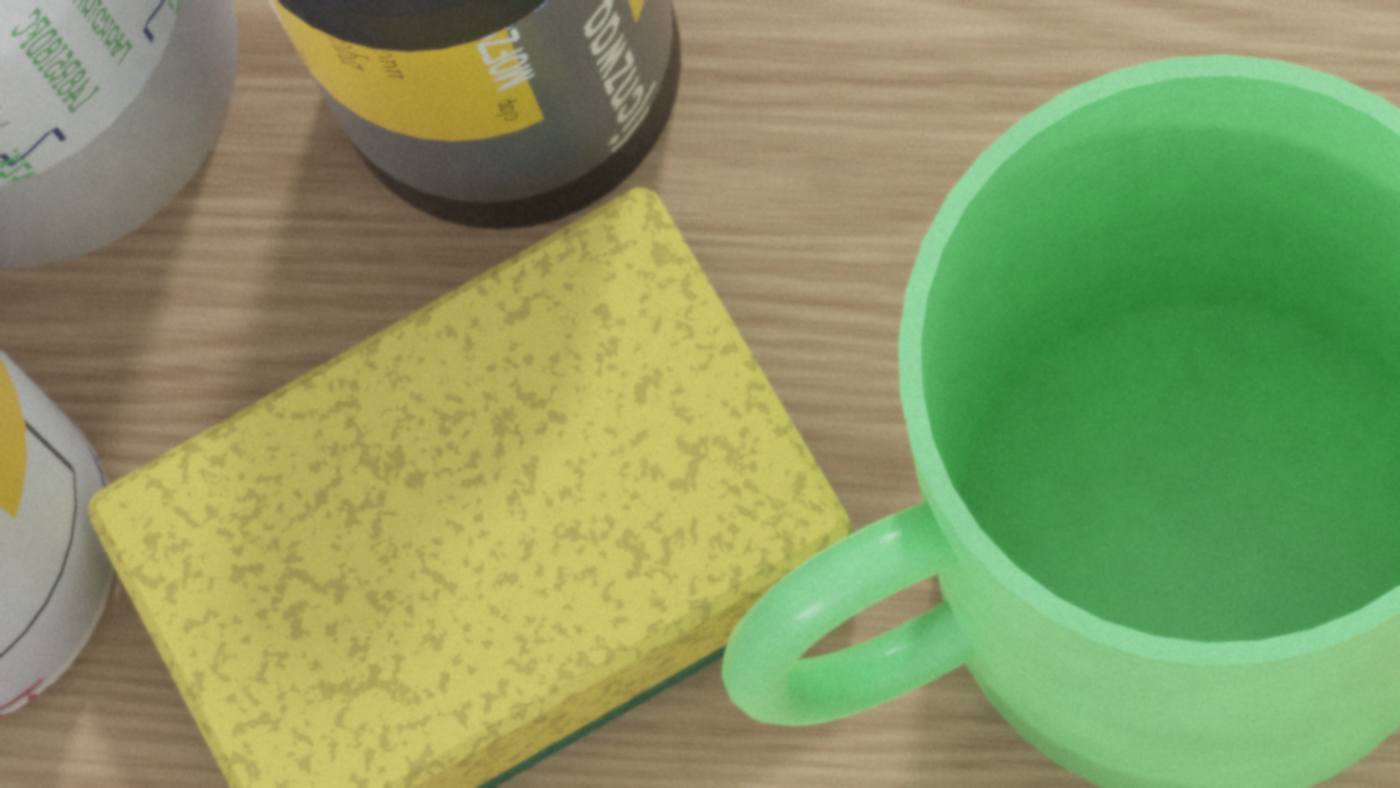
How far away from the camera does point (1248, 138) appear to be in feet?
1.815

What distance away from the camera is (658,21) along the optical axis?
629mm

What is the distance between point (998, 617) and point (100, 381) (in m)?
0.187

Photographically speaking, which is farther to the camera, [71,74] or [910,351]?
[71,74]

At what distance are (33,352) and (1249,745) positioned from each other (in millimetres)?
224

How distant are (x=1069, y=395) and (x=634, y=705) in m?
0.088

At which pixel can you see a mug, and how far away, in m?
[1143, 441], 0.628 m

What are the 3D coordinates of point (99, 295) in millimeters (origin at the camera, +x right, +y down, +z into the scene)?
(-103, -17, 659)

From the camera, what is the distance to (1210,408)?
628 mm

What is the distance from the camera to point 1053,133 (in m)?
0.535

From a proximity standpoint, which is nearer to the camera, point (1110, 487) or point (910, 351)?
point (910, 351)

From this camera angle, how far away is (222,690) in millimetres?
605

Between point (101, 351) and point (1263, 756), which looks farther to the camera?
point (101, 351)

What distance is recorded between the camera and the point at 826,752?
624 mm

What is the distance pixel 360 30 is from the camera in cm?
56.7

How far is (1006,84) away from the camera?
2.138ft

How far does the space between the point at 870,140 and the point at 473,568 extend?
4.17 inches

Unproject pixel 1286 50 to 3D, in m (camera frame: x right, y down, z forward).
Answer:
(0.099, -0.058, 0.648)
